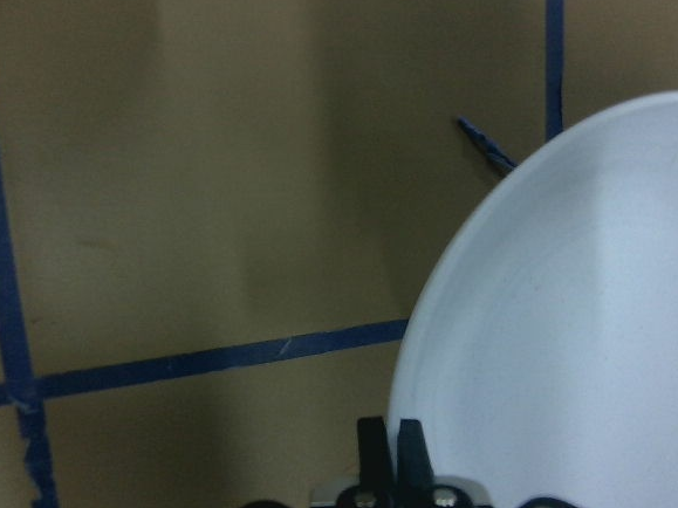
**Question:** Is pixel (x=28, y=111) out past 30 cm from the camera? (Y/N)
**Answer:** N

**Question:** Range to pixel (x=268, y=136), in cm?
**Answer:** Pixel (x=268, y=136) sits about 25.0 cm away.

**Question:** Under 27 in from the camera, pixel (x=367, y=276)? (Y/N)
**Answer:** Y

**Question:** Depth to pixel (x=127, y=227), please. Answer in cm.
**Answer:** 24.0 cm, roughly.

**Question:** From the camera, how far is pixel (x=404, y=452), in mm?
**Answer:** The camera is 140 mm from pixel (x=404, y=452).

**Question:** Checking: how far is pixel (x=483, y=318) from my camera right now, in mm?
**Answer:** 183 mm from the camera.

